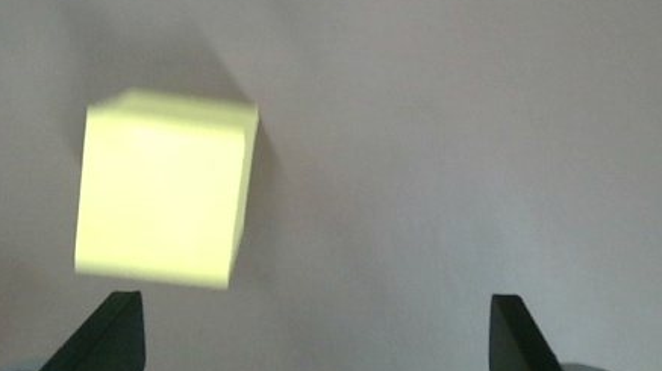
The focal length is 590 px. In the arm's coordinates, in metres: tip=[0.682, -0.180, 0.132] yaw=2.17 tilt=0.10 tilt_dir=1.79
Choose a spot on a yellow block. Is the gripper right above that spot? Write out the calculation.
Yellow block: pixel (164, 158)
Spot straight below the gripper: (309, 196)
Gap right in the picture: about -0.056 m
Gap up in the picture: about 0.036 m
Picture right, in the arm's axes = (cos(yaw), sin(yaw)) = (cos(2.17), sin(2.17)) = (-0.564, 0.826)
Picture up, in the arm's axes = (-sin(yaw), cos(yaw)) = (-0.826, -0.564)
Move = gap right * picture right + gap up * picture up = -0.056 * (-0.564, 0.826) + 0.036 * (-0.826, -0.564) = (0.002, -0.067) m
Target = tip + move = (0.682, -0.180) + (0.002, -0.067) = (0.684, -0.247) m
Length of the move = sqrt(0.002^2 + (-0.067)^2) = 0.067 m
Lined up (within 0.02 m)? 0.067 >= 0.02, so no
